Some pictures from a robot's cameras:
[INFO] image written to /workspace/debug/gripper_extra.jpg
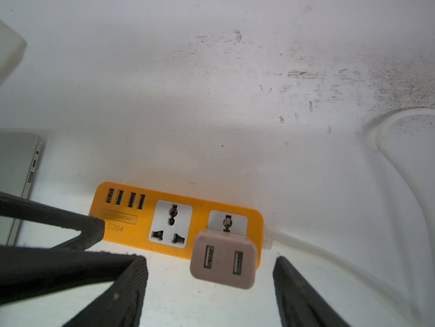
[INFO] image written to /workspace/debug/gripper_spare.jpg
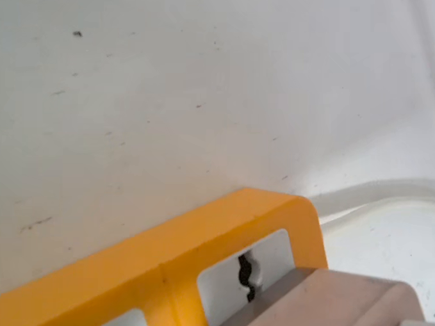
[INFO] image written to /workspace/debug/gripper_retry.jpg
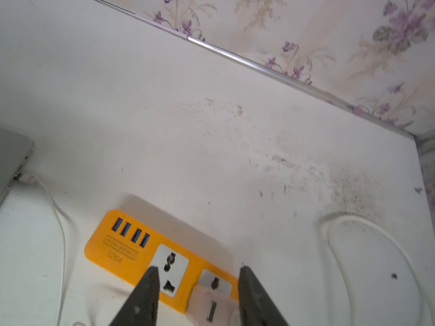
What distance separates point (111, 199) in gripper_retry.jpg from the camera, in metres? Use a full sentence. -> Point (111, 199) in gripper_retry.jpg has a depth from the camera of 0.224 m.
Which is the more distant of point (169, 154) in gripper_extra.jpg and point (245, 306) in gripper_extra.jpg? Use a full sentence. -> Of point (169, 154) in gripper_extra.jpg and point (245, 306) in gripper_extra.jpg, the more remote from the camera is point (169, 154) in gripper_extra.jpg.
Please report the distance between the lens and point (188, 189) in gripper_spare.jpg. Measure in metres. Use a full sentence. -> The depth of point (188, 189) in gripper_spare.jpg is 0.151 m.
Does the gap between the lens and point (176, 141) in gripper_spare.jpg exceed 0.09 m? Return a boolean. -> true
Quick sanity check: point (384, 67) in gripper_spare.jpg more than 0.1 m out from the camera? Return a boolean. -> true
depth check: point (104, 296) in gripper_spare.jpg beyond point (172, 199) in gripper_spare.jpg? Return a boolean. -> false
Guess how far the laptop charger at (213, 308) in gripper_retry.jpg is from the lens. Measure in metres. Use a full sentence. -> Measured from the camera, the laptop charger at (213, 308) in gripper_retry.jpg is 0.152 m away.
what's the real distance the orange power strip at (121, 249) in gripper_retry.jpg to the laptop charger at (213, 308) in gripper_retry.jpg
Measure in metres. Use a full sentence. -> The actual distance between the orange power strip at (121, 249) in gripper_retry.jpg and the laptop charger at (213, 308) in gripper_retry.jpg is close to 0.098 m.
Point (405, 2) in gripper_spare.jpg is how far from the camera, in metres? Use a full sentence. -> The depth of point (405, 2) in gripper_spare.jpg is 0.207 m.
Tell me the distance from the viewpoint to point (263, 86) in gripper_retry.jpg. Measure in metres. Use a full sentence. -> The distance from the camera to point (263, 86) in gripper_retry.jpg is 0.376 m.
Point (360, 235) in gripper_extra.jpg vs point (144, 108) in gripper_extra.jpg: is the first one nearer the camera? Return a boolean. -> true
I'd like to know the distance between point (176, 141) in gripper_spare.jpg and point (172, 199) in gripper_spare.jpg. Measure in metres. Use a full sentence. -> The Euclidean distance from point (176, 141) in gripper_spare.jpg to point (172, 199) in gripper_spare.jpg measures 0.018 m.
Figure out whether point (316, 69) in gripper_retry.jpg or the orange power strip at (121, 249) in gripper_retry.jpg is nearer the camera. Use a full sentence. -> Between the orange power strip at (121, 249) in gripper_retry.jpg and point (316, 69) in gripper_retry.jpg, the lens is nearest to the orange power strip at (121, 249) in gripper_retry.jpg.
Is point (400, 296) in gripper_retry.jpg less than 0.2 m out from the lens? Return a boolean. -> false
